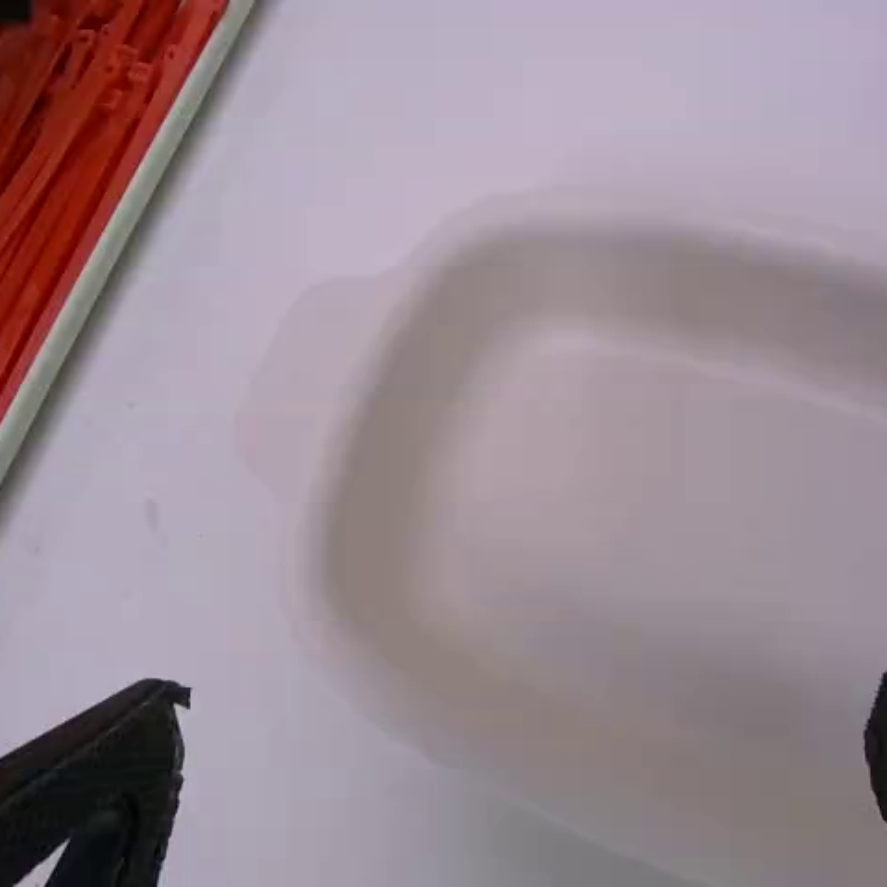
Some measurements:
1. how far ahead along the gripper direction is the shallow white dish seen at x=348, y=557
0.083 metres
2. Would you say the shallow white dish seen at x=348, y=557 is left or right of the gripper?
Left
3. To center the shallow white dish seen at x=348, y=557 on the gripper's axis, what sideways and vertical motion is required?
Left 0.046 metres and down 0.031 metres
